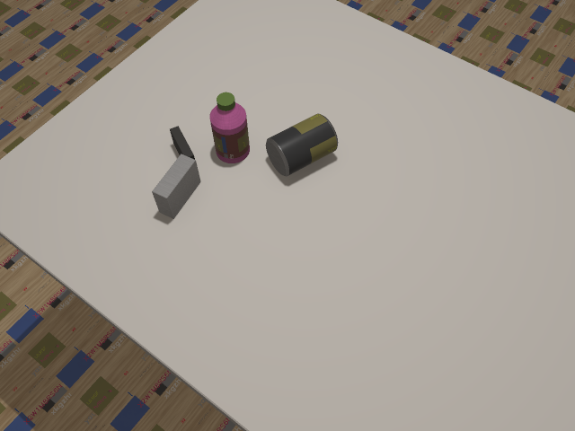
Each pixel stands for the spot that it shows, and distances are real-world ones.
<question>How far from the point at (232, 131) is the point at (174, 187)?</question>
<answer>13.5 cm</answer>
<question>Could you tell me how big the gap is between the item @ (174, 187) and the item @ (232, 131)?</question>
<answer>5.8 cm</answer>
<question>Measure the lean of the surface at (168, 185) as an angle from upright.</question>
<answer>89°</answer>
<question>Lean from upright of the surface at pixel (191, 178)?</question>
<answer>0°</answer>
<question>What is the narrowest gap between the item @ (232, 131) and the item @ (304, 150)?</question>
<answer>3.4 cm</answer>
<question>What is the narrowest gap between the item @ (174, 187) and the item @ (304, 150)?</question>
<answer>12.7 cm</answer>
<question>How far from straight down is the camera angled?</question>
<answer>32°</answer>
